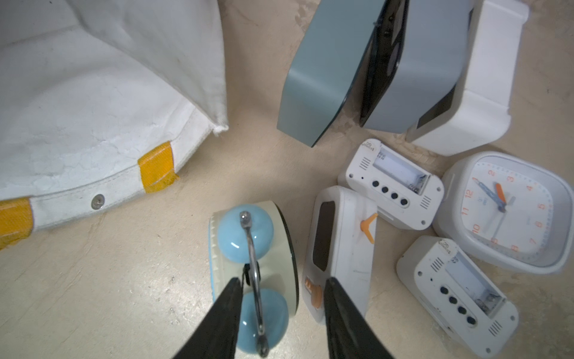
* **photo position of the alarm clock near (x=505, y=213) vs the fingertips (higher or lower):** higher
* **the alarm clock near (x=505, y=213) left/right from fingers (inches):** 7.8 right
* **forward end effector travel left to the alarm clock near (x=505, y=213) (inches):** 3.4
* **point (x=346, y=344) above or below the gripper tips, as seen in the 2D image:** below
